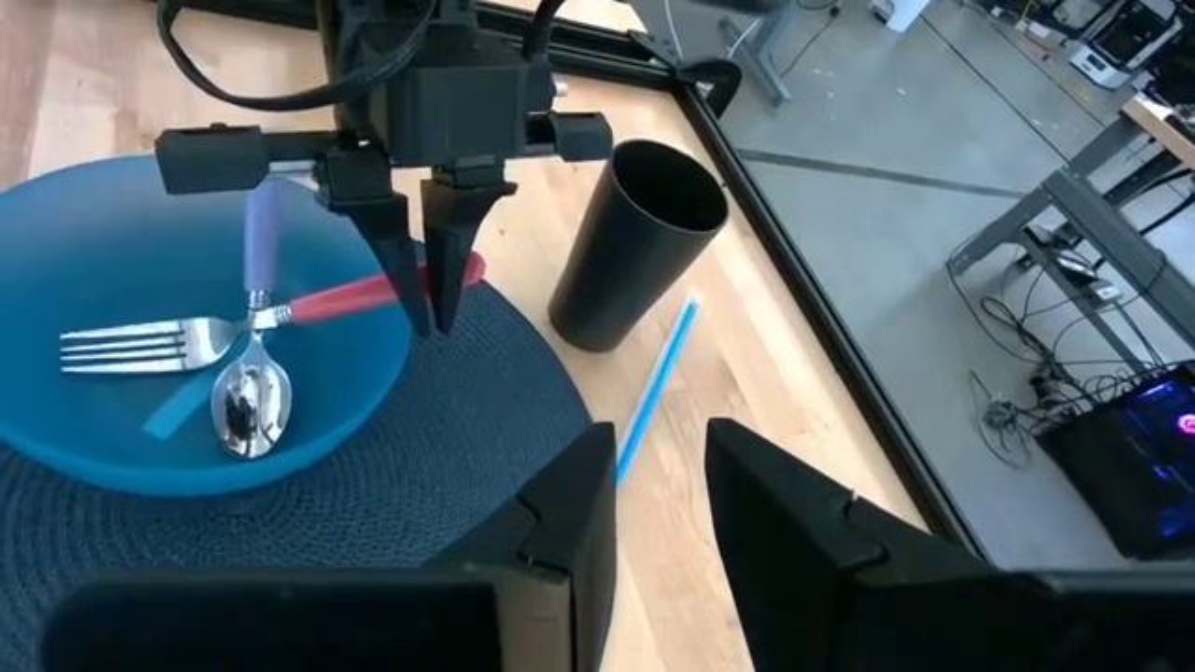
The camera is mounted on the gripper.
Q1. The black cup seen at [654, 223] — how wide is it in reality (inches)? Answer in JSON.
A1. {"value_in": 2.5}

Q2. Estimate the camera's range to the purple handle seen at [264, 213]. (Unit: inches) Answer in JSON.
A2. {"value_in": 11.7}

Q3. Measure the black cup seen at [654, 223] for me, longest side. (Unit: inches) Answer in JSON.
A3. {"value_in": 5.4}

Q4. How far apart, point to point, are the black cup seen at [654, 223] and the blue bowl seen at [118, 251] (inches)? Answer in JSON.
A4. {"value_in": 10.2}

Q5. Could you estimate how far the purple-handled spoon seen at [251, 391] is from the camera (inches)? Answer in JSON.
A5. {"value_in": 11.2}

